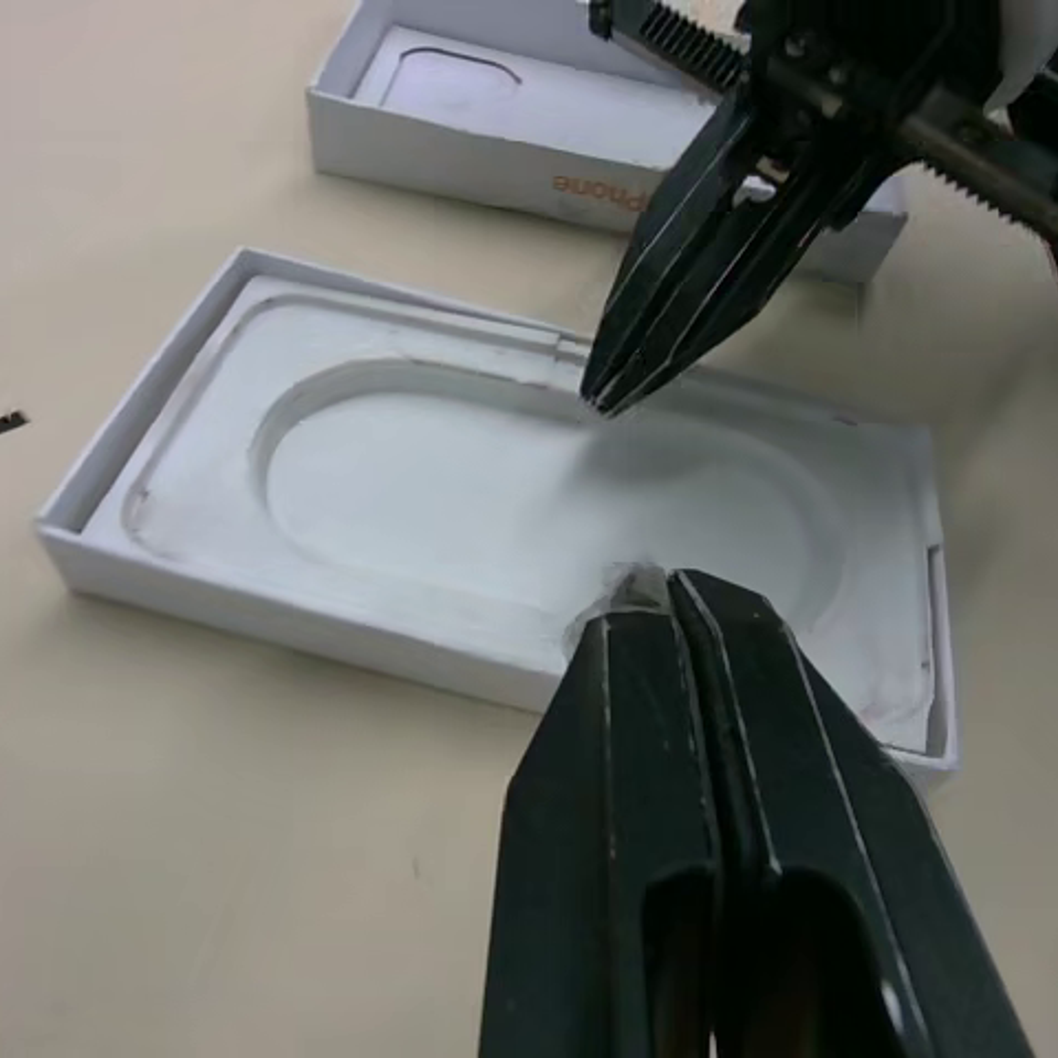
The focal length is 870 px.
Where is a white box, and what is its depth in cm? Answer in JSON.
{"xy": [311, 616], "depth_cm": 17.1}
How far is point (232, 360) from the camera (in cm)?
20.5
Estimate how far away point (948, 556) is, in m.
0.226
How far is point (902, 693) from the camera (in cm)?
18.3
